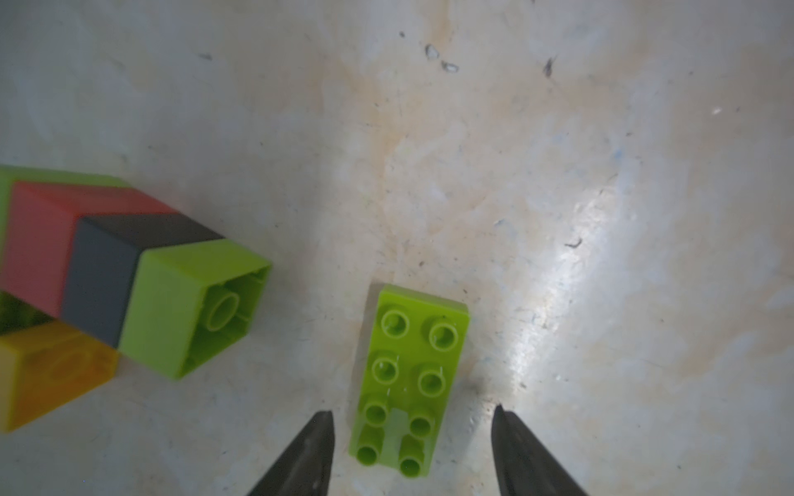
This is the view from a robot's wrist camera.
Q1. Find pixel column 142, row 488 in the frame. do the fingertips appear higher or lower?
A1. higher

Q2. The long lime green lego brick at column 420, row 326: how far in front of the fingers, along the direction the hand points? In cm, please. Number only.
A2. 1.0

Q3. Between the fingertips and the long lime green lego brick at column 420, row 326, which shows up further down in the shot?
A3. the fingertips

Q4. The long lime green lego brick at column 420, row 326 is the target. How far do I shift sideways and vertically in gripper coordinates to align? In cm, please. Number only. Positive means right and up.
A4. (0.4, 2.9)

